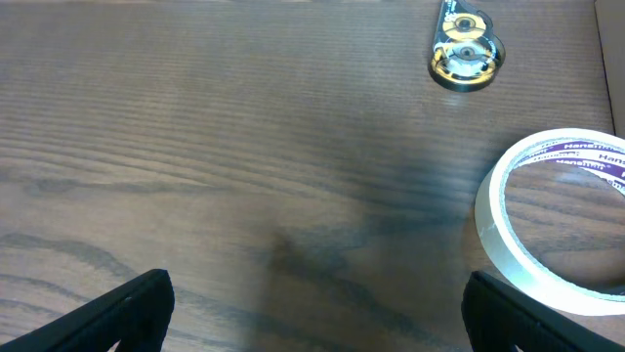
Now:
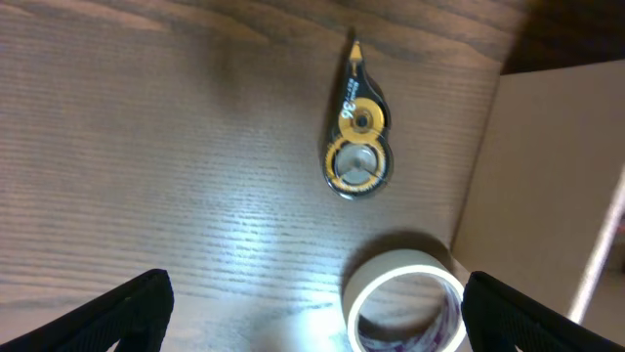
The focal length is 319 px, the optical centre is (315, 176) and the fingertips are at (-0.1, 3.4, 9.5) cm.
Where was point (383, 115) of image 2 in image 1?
[484, 20]
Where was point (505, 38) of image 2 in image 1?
out of view
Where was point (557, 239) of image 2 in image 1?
out of view
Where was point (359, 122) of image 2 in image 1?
[462, 24]
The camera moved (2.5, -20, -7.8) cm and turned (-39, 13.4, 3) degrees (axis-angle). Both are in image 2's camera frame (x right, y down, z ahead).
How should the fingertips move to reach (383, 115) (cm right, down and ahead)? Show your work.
Same point in image 1: (484, 20)
Lens distortion: small
Without the rotation = (484, 20) rotated by (39, -13.4, -3) degrees = (488, -442)
Shift in y = -442 - 115 = -557 px
Pixels from centre = -442 - 176 = -618 px
Depth = (focal length * move down - pixels from centre * move ahead) / shift = (319 * (-20) - (-618) * (-7.8)) / (-557) = (-6380 - 4820.4) / (-557) = -11200.4 / (-557) = 20.1 cm
Right of the camera = (x - centre x) * depth / focal length = (383 - 315) * 20.1 / 319 = 4.3 cm
Down from the camera = (y - centre y) * depth / focal length = (115 - 176) * 20.1 / 319 = -3.8 cm
From the fingertips = (right, down, depth) - fingertips = (4.3, -3.8, 20.1) - (-0.1, 3.4, 9.5) = (4.4, -7.2, 10.6) cm
Between the fingers? no
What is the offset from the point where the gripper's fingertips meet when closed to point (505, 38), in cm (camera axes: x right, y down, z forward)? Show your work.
Same point in image 1: out of view, so can't triangulate
Depth ~ 20.8 cm
Right of the camera ~ 12.6 cm
Down from the camera ~ -9.1 cm
From the fingertips = (right, down, depth) - fingertips = (12.6, -9.1, 20.8) - (-0.1, 3.4, 9.5) = (12.7, -12.5, 11.3) cm
Between the fingers? no
